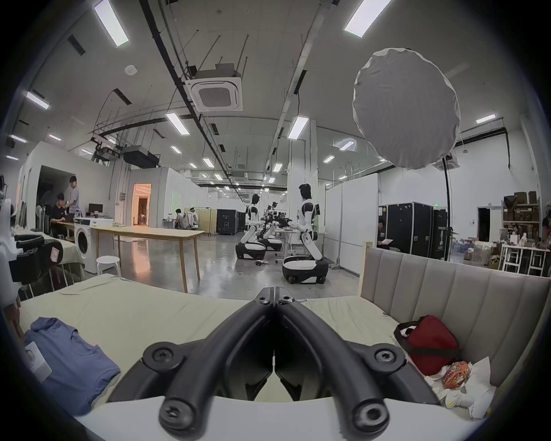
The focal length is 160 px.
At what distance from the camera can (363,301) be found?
0.841m

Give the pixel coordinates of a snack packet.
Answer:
[456,378]

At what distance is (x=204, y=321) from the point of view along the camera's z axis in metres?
0.631

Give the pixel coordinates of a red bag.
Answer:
[429, 345]

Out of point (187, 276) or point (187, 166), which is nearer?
point (187, 276)

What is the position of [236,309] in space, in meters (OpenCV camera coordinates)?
(-0.216, 0.489, 0.798)

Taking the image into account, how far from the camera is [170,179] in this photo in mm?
6186

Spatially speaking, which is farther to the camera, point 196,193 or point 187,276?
point 196,193

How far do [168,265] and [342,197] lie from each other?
3.918 metres

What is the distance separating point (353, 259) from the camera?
2.740m

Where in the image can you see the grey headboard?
(447,286)

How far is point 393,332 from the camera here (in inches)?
19.49

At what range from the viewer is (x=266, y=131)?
6.761 meters

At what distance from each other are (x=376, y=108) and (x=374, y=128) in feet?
0.509

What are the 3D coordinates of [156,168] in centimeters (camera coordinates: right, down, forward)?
(-536.0, -232.6, 580.9)

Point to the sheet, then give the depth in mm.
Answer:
(167, 312), 621 mm

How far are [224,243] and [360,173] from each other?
8.028m

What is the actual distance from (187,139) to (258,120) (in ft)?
12.120

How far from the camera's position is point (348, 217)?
2.968 meters

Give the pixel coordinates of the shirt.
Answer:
(72, 361)

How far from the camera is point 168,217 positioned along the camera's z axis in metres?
6.175

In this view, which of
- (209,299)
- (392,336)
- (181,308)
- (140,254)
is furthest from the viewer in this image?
(140,254)
